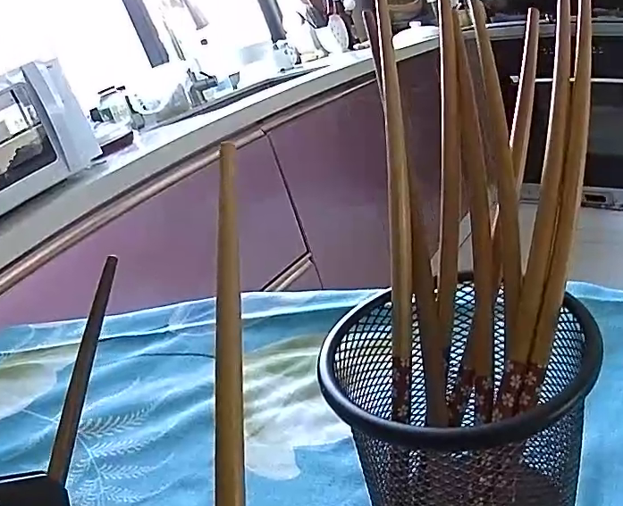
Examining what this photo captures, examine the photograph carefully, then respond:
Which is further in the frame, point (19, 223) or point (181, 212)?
point (181, 212)

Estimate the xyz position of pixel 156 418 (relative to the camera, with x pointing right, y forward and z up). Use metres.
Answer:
(-0.100, 0.332, -0.105)

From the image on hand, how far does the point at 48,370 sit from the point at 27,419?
2.88 inches

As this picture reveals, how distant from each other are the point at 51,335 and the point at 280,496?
1.218 ft

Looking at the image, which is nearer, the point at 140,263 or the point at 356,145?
the point at 140,263

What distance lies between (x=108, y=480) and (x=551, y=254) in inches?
10.47

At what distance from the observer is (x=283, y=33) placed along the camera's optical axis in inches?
91.88

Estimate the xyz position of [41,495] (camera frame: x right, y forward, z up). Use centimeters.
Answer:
(-7.7, 13.1, -6.6)

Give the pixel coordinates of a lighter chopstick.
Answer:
[231, 378]

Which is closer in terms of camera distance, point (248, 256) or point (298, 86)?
point (248, 256)

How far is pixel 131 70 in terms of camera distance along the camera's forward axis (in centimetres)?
173.6

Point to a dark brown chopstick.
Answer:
[79,378]

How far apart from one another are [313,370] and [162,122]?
1348 mm

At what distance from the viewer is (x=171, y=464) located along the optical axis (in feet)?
0.94

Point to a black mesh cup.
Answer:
(472, 494)

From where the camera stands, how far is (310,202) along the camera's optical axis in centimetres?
131.4

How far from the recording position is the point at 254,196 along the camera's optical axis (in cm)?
115.1

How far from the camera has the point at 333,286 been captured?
1.39 m

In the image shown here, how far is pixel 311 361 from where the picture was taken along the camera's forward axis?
1.121 feet

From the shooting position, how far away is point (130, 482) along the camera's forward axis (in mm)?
281
